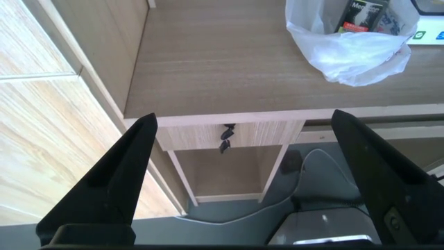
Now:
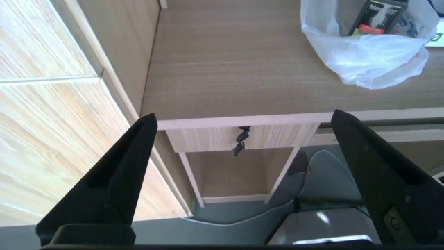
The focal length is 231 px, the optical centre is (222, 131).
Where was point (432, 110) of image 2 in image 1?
[414, 107]
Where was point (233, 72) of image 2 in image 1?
[218, 70]
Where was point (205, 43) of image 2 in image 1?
[192, 42]
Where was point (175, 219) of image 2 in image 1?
[168, 218]
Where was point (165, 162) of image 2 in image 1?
[154, 161]
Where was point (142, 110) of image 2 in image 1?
[127, 108]
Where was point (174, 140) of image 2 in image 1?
[161, 138]
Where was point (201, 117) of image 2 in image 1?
[185, 114]
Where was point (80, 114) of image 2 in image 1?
[62, 112]
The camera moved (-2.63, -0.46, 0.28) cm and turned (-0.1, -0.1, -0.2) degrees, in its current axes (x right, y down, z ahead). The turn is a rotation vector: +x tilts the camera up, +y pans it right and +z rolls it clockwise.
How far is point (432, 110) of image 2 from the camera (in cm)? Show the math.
Same point in image 1: (414, 107)
Lens distortion: small
Corrected for the turn = (414, 107) rotated by (0.1, 0.1, 0.2) degrees = (415, 107)
Parallax in x = 415 - 432 = -17 px
Pixels from centre = 415 - 222 = 193 px
Depth = (focal length × move right - pixels from centre × move ahead) / parallax = (231 × (-2.63) - 193 × 0.28) / (-17) = (-607.53 - 54.04) / (-17) = -661.57 / (-17) = 38.9 cm
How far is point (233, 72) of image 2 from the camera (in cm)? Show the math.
Same point in image 1: (218, 70)
Lens distortion: small
Corrected for the turn = (218, 70) rotated by (0.1, 0.1, 0.2) degrees = (219, 70)
Parallax in x = 219 - 233 = -14 px
Pixels from centre = 219 - 222 = -3 px
Depth = (focal length × move right - pixels from centre × move ahead) / parallax = (231 × (-2.63) - (-3) × 0.28) / (-14) = (-607.53 - (-0.84)) / (-14) = -606.69 / (-14) = 43.3 cm
